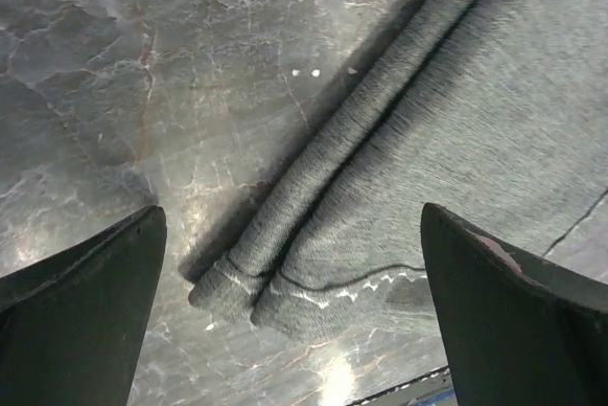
[INFO] axial distance tip to the cloth located at (555, 65): 73 millimetres
[INFO] the cloth located at (555, 65) lateral side: Right
